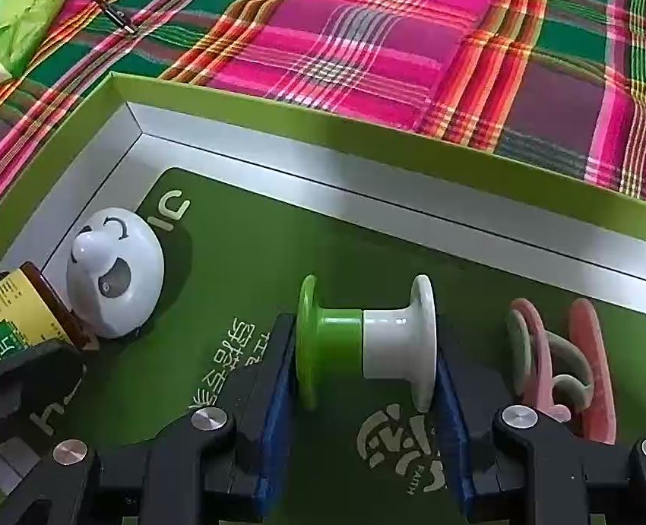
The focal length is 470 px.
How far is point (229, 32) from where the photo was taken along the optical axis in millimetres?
220

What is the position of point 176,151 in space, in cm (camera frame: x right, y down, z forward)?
(-5.9, -4.3, 17.7)

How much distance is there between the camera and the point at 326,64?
195 mm

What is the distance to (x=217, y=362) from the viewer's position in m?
0.134

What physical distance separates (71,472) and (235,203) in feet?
0.364

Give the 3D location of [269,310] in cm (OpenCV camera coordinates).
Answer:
(-1.6, 1.4, 14.0)

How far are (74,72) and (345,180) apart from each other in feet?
0.616

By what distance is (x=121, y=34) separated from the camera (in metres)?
0.241

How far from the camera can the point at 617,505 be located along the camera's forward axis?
64 mm

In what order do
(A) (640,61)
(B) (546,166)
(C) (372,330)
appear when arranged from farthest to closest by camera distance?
(A) (640,61), (B) (546,166), (C) (372,330)

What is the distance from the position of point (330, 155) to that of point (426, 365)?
0.075 metres

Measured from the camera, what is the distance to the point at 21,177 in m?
0.138

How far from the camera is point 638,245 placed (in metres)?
0.113

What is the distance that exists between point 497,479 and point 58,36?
13.29 inches

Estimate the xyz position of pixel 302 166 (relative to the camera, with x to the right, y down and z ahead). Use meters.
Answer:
(-0.007, -0.032, 0.155)

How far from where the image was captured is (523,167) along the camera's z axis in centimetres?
11.3

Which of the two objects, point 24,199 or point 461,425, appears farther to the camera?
point 24,199

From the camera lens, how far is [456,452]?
79 millimetres

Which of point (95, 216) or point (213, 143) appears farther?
point (213, 143)

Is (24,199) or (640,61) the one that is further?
(640,61)

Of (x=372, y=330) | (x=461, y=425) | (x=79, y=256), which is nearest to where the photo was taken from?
(x=461, y=425)

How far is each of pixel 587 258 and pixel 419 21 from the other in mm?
142

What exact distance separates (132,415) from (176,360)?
23 millimetres
